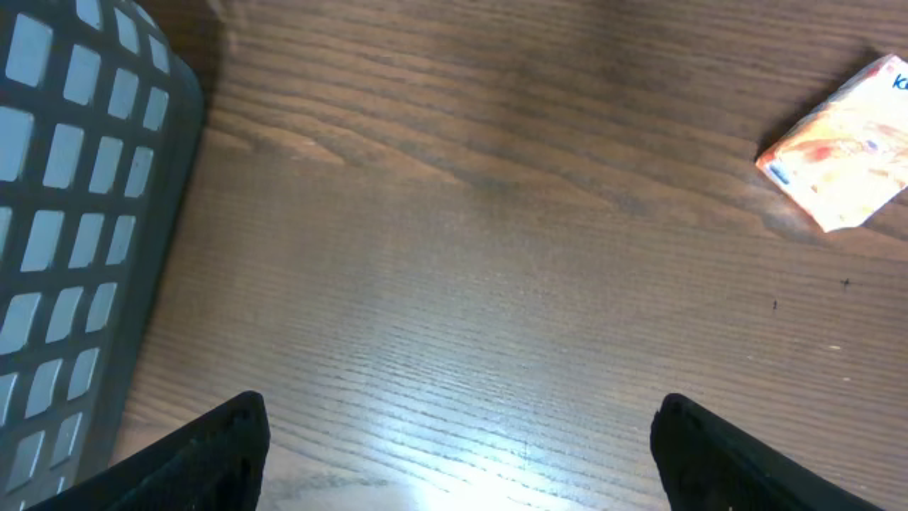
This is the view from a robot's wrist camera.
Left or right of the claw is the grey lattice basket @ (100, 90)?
left
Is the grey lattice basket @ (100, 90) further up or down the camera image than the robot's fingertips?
up
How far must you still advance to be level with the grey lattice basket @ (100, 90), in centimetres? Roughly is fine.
about 14 centimetres
